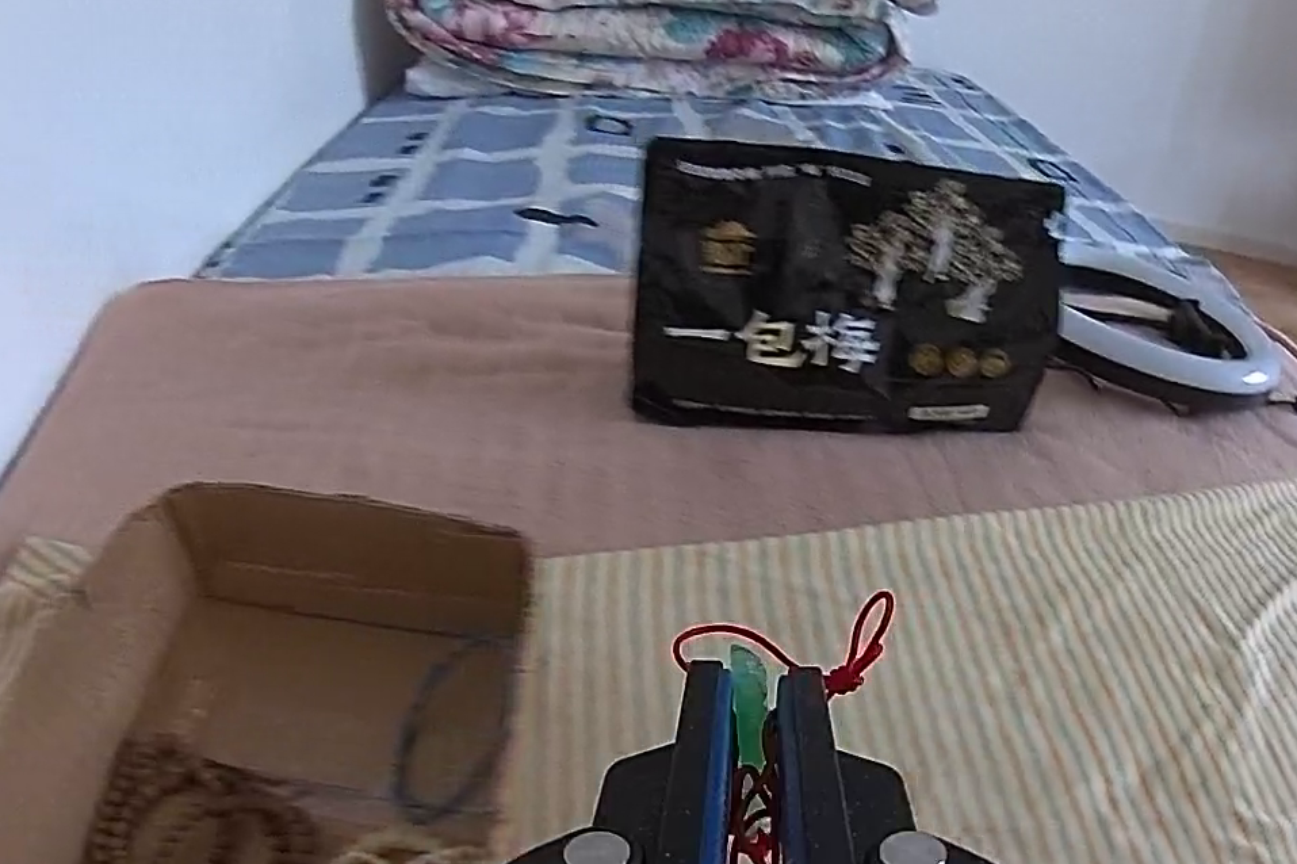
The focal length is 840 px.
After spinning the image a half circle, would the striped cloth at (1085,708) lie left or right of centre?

left

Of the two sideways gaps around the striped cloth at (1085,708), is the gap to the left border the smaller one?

no

